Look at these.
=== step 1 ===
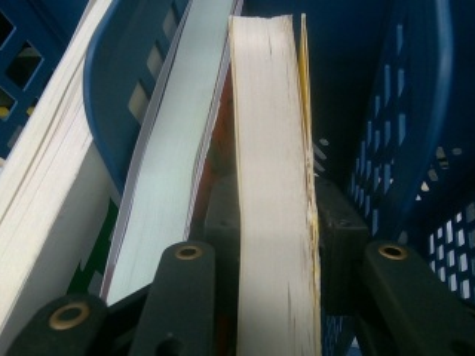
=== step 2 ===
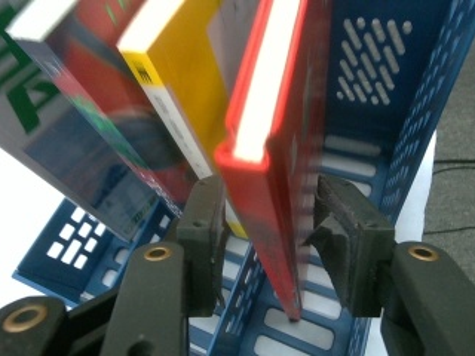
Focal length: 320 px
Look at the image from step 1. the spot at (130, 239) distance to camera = 3.5 inches
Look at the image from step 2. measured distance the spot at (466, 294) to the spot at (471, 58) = 57.9 inches
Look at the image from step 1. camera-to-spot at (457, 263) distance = 8.8 inches
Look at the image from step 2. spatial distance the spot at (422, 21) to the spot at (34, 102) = 9.7 inches
